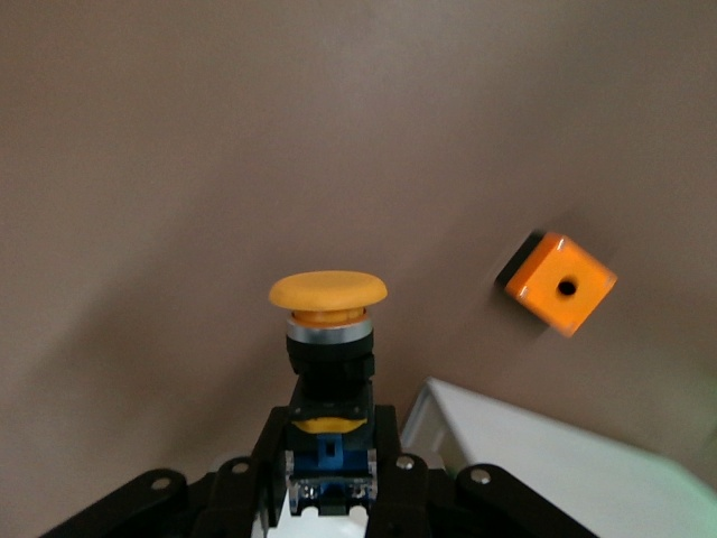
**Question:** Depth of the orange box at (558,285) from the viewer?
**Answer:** I'd estimate 43.8 cm.

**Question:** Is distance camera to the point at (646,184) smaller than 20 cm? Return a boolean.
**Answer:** false

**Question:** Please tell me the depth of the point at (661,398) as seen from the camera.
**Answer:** It's roughly 53.6 cm from the lens.

